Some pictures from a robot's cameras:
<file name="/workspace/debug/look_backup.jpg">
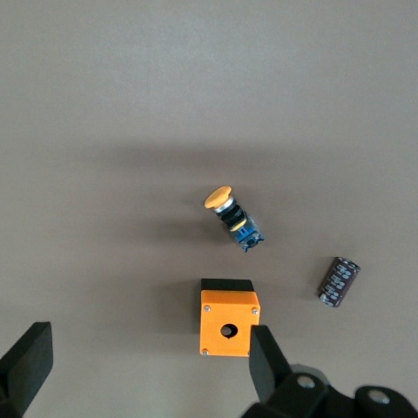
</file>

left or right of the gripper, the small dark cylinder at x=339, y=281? right
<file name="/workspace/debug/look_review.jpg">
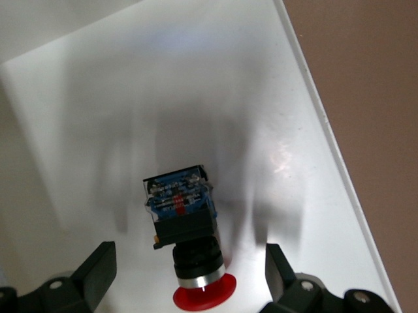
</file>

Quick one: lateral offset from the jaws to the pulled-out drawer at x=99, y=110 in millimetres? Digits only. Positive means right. -66
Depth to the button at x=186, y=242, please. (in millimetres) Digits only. 143
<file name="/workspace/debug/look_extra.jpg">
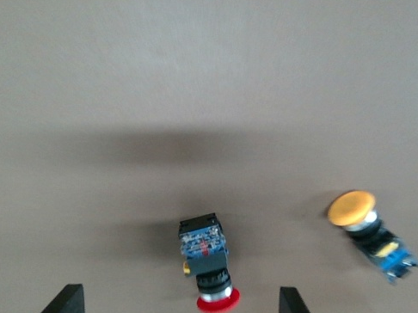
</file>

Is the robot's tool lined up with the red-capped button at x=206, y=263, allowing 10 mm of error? no
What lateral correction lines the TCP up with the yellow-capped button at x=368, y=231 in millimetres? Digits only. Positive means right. 145
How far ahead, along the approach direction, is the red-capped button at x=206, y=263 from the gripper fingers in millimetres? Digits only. 106
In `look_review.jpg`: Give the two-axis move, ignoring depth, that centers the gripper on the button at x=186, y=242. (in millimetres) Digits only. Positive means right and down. (-3, -14)
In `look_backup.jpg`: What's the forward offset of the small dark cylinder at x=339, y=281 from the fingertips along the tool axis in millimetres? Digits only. 263
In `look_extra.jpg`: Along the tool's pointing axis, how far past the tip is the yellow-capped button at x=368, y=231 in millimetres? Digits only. 108
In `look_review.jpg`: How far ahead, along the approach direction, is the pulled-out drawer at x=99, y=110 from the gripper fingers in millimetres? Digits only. 20
